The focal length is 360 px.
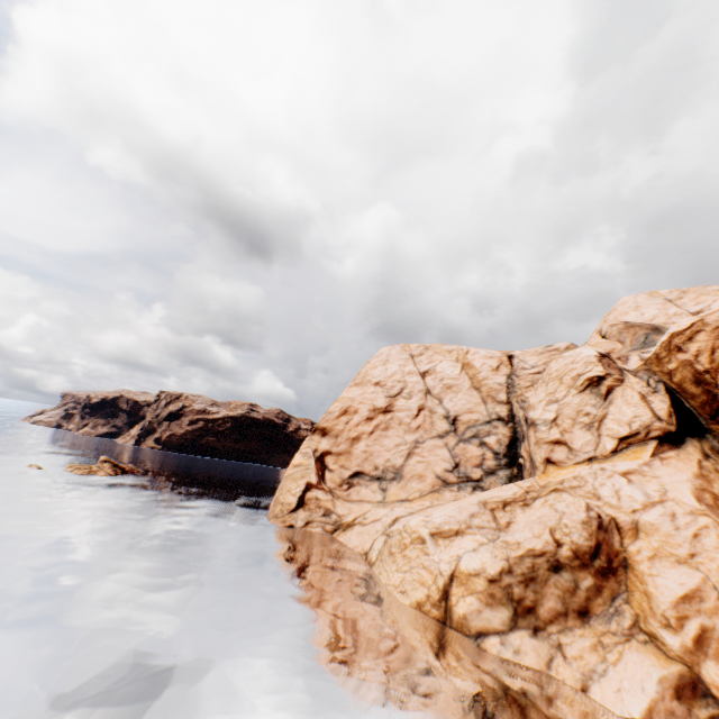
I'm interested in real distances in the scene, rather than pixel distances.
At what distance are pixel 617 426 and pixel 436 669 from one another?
983 inches

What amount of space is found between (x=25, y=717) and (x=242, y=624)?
8474 millimetres

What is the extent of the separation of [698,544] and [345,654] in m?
20.4

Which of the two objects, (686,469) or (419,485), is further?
(419,485)

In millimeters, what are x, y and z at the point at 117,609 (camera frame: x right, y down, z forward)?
(-11754, 12135, 17453)

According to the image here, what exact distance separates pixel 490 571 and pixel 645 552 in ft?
29.3

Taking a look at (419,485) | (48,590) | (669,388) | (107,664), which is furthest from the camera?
(419,485)

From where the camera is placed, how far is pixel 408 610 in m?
22.4

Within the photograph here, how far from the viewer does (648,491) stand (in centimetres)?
2384

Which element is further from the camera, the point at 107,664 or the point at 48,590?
the point at 48,590

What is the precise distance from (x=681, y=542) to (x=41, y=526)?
42.8 metres

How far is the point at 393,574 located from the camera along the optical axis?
2591 cm

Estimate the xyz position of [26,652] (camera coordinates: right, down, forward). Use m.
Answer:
(-12.65, 11.12, 13.66)

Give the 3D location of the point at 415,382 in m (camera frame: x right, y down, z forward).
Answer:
(8.62, 3.57, 55.72)

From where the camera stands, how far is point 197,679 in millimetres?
13641

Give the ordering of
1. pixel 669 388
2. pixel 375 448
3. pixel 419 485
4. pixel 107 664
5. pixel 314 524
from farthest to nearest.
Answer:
pixel 375 448
pixel 419 485
pixel 314 524
pixel 669 388
pixel 107 664

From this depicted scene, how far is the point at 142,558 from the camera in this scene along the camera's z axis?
23.8m

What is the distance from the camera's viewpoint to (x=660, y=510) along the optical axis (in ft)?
73.6

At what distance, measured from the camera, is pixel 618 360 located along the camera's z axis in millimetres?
37281

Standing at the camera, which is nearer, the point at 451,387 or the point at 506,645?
the point at 506,645

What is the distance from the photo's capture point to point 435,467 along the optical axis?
4538 centimetres

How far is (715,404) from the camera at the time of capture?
92.9 feet

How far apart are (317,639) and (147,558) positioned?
13.6m
